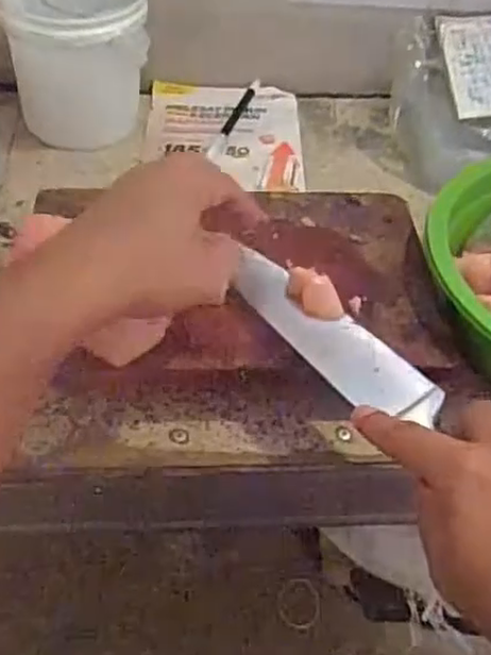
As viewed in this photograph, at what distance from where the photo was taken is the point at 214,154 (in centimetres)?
64.5

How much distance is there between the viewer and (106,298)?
34.5 cm

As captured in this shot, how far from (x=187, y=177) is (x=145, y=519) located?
653 mm

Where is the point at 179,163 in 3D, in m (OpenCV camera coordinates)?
(-0.037, -0.092, 0.396)

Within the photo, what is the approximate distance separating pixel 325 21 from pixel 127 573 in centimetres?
69.9

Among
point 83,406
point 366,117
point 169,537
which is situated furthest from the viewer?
point 169,537

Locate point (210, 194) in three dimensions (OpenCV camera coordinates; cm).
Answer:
(-1.9, -7.5, 39.8)

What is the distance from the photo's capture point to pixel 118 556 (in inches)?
36.42

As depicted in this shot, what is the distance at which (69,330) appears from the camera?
336 millimetres

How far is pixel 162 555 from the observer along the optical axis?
953 mm

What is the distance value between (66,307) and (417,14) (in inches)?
20.08

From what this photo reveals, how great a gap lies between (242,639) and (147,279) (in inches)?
29.82

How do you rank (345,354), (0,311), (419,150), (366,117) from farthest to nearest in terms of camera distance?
(366,117), (419,150), (345,354), (0,311)

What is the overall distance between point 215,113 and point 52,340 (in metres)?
0.422

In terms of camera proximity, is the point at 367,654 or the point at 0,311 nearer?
the point at 0,311

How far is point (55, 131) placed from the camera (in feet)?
2.092

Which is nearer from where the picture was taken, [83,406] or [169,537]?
[83,406]

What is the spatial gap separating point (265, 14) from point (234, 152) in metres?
0.162

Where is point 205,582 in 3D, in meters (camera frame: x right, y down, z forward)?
(-0.053, 0.338, 0.972)

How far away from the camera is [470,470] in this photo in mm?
296

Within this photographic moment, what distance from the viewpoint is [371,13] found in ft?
2.213

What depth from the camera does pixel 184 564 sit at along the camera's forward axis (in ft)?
3.163

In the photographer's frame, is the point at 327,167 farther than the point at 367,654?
No
